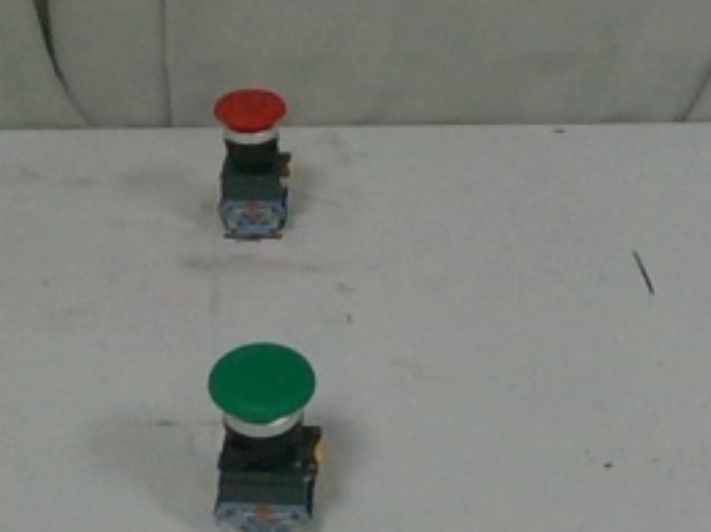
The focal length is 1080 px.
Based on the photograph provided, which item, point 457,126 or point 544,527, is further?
point 457,126

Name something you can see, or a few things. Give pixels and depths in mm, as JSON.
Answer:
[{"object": "green-capped switch", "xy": [264, 441], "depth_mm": 386}]

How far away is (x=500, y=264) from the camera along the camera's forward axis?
58.0 centimetres

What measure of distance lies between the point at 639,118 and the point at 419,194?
0.170 metres

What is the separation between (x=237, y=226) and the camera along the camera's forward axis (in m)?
0.588

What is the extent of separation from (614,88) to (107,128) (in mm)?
326

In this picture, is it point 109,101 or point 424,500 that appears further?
point 109,101

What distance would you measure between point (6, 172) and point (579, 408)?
0.366 meters

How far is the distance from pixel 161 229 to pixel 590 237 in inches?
9.32

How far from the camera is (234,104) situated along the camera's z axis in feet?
1.849

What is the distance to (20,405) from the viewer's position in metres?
0.482

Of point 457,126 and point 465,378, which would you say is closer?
point 465,378

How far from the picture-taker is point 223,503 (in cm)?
40.1

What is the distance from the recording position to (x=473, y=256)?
23.08 inches

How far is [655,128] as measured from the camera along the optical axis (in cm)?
70.5

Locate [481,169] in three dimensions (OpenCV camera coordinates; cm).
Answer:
(7.6, -5.9, 65.9)

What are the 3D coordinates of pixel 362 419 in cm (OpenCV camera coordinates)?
(0.2, 6.7, 48.2)

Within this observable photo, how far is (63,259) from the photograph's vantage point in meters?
0.575
